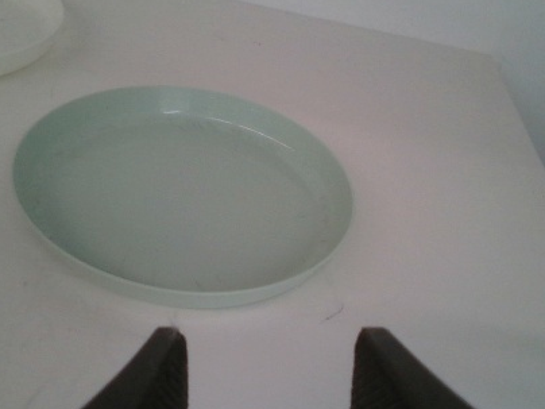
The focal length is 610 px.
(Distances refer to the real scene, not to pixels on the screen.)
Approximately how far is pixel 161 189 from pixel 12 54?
15.1cm

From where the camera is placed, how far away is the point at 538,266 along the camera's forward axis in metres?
0.372

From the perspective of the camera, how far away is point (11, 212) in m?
0.310

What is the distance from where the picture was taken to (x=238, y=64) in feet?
1.615

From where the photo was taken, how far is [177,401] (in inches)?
4.01

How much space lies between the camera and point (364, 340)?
11.0 cm

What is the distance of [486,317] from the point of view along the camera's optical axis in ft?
1.075

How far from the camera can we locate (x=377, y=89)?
511mm

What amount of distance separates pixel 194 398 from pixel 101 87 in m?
0.251

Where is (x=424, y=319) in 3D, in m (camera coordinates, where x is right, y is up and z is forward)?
(0.077, -0.059, 0.317)

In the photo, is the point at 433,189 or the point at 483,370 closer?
the point at 483,370

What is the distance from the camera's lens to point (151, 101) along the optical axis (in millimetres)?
402

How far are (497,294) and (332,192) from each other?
10.7 cm

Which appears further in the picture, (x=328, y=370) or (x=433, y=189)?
(x=433, y=189)

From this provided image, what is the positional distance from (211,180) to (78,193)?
0.078 meters

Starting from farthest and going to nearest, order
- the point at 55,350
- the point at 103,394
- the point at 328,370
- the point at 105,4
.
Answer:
the point at 105,4 → the point at 328,370 → the point at 55,350 → the point at 103,394

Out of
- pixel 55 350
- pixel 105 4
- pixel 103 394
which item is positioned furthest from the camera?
pixel 105 4

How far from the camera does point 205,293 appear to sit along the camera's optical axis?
0.894 feet

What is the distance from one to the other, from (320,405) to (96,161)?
19.0 centimetres

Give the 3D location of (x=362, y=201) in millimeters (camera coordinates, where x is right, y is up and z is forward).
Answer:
(56, 2, 384)

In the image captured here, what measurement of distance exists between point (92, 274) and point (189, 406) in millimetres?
76

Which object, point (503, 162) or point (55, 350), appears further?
point (503, 162)

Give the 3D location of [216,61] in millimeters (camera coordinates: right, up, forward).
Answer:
(-45, 115, 488)
